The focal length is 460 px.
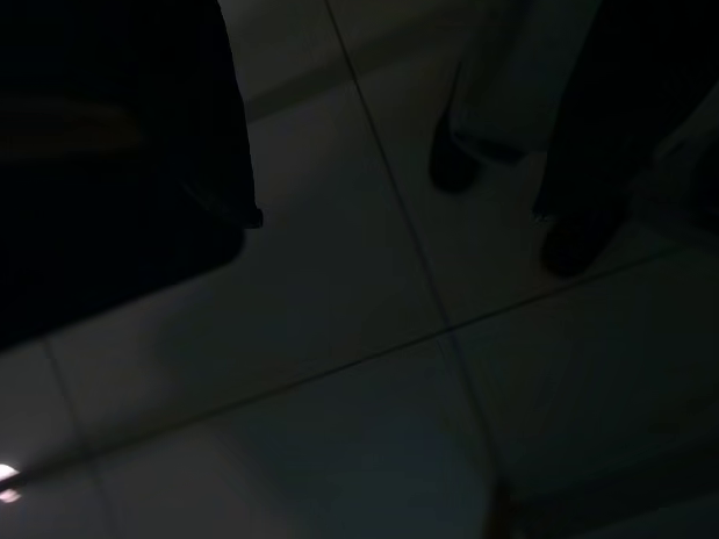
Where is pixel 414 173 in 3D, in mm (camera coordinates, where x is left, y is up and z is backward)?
(-74, 131, -630)

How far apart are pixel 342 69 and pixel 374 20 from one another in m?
0.08

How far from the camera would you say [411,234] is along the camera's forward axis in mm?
635

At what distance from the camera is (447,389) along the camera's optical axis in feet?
2.09

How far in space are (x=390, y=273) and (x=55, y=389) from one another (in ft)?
1.88

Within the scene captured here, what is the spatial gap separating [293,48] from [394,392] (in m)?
0.50

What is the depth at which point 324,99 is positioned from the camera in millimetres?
638

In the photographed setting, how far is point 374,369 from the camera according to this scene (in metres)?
0.65

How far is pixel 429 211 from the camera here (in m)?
0.63

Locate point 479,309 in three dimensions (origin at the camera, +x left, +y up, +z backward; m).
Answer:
(-0.163, -0.055, -0.627)

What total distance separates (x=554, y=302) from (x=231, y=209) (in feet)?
1.95

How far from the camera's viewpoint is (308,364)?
26.10 inches

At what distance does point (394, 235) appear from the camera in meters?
0.64

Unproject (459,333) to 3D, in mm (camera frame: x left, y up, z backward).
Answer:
(-137, -89, -632)

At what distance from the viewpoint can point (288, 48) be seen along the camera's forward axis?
25.22 inches

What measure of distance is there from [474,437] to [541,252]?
0.887 feet

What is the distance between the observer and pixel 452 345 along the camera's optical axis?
0.63 m

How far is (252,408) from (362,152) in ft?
1.33
